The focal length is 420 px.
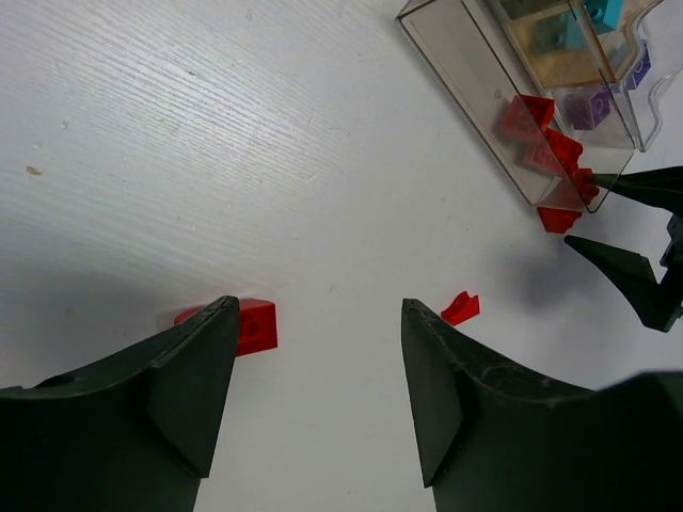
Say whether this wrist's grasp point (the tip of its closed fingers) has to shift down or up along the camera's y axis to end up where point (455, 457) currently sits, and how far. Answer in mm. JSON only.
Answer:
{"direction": "down", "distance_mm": 24}

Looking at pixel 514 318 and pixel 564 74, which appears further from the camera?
pixel 514 318

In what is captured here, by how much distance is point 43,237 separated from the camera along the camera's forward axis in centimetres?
22.8

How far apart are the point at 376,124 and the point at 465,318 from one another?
187 mm

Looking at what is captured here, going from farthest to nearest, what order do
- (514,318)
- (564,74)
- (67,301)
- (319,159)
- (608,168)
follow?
(514,318) > (608,168) > (564,74) > (319,159) > (67,301)

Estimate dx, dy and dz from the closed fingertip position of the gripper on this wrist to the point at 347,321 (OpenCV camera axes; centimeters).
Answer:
(1.6, 3.2, 18.3)

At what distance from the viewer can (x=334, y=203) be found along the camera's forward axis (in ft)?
1.007

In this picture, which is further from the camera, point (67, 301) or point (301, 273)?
point (301, 273)

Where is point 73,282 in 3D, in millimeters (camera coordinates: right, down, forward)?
(-150, 13, 239)

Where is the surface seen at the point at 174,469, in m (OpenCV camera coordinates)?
(-0.035, 0.046, 0.091)

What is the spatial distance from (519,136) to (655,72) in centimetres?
20.1

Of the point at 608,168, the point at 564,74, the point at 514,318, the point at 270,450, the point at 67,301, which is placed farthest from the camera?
the point at 514,318

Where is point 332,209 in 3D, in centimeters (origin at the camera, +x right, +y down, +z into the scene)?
(-0.1, -3.7, 30.7)

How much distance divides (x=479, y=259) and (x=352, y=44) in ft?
0.711

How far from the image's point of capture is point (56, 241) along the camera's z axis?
9.11 inches

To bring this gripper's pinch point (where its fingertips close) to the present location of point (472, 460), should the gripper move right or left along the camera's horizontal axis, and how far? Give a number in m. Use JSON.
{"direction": "right", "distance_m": 0.029}

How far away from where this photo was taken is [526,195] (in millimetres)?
399

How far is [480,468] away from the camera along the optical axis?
6.8 cm

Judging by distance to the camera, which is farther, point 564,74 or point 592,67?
point 564,74

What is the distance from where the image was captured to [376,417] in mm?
366

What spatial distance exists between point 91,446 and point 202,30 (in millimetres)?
249

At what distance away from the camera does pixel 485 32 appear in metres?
0.339

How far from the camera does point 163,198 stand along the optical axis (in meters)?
0.253

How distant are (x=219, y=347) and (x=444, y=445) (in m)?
0.070

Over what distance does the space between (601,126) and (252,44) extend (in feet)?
1.015

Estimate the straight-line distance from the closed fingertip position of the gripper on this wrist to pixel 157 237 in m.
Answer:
0.150

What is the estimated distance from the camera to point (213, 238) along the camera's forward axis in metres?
0.272
